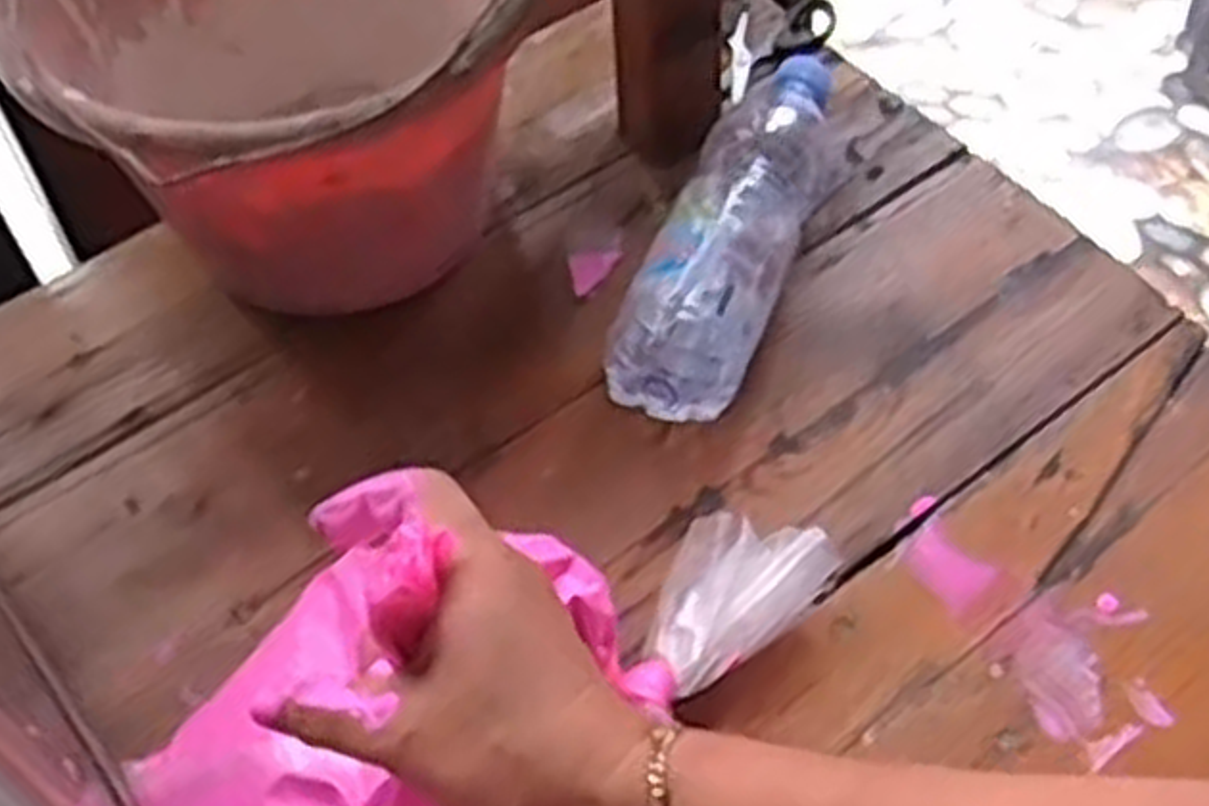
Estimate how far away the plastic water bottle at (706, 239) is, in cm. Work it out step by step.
Opposite edges: (810, 54), (650, 418)
Real size ~ 20.5 cm
Size in the image = sqrt((810 - 650)**2 + (418 - 54)**2) = 398 px
Focal length ~ 1440 px
Distance from the camera = focal length * real size / size in the image = 1440 * 20.5 / 398 = 74.2 cm
